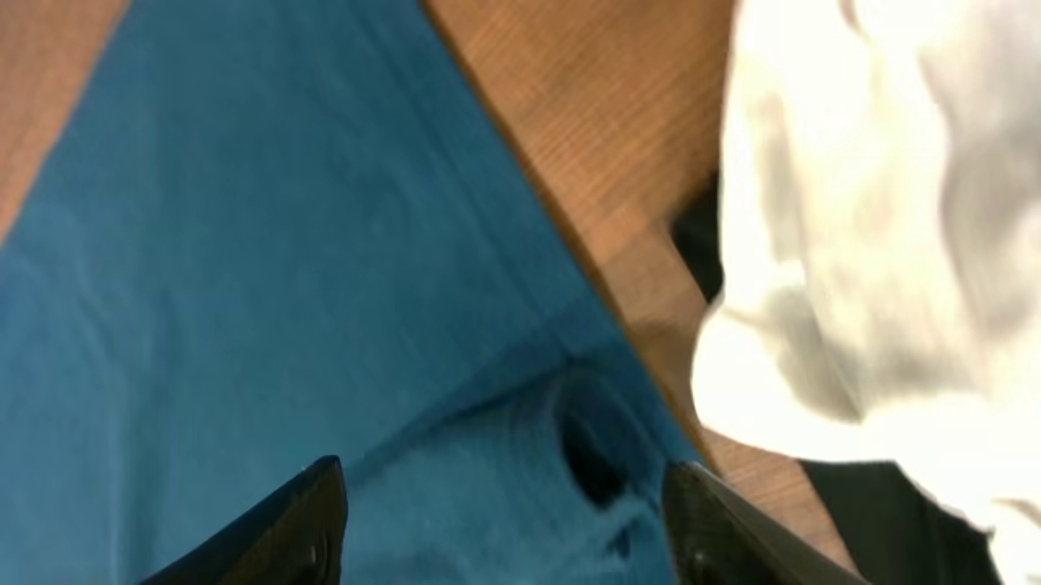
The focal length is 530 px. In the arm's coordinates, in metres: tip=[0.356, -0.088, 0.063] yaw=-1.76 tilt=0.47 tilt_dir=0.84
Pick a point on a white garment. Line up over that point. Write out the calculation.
White garment: pixel (869, 351)
Where the gripper would land: (614, 362)
Gap right in the picture ≈ 0.058 m
Gap up in the picture ≈ 0.023 m
Picture right, in the arm's axes = (cos(yaw), sin(yaw)) = (cos(-1.76), sin(-1.76)) = (-0.188, -0.982)
Picture up, in the arm's axes = (-sin(yaw), cos(yaw)) = (0.982, -0.188)
Move = gap right × picture right + gap up × picture up = 0.058 × (-0.188, -0.982) + 0.023 × (0.982, -0.188) = (0.012, -0.061) m
New position = tip + move = (0.356, -0.088) + (0.012, -0.061) = (0.368, -0.149) m
Length of the move = √(0.012² + (-0.061)²) = 0.062 m
Lined up already (within 0.02 m)? 0.062 ≥ 0.02, so no
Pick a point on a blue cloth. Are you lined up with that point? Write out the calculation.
Blue cloth: pixel (298, 293)
Where the gripper would land: (614, 362)
Gap right in the picture ≈ -0.129 m
Gap up in the picture ≈ 0.011 m
Picture right, in the arm's axes = (cos(yaw), sin(yaw)) = (cos(-1.76), sin(-1.76)) = (-0.188, -0.982)
Picture up, in the arm's axes = (-sin(yaw), cos(yaw)) = (0.982, -0.188)
Move = gap right × picture right + gap up × picture up = -0.129 × (-0.188, -0.982) + 0.011 × (0.982, -0.188) = (0.035, 0.125) m
New position = tip + move = (0.356, -0.088) + (0.035, 0.125) = (0.391, 0.037) m
Length of the move = √(0.035² + 0.125²) = 0.130 m
Lined up (within 0.02 m)? 0.130 ≥ 0.02, so no
